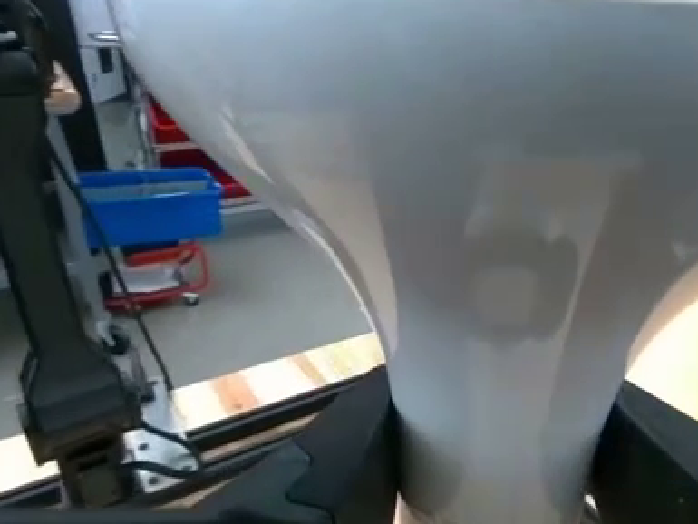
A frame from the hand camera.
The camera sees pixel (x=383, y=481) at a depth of 7.8 cm.
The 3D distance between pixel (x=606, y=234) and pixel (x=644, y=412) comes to 3.7 cm.
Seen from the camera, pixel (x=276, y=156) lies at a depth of 6.2 cm.
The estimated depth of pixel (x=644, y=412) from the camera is 7.8 cm.
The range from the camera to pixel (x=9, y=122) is 44.3 cm.
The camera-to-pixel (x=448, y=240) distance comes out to 6.0 cm.
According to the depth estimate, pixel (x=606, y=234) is 5.6 cm from the camera.
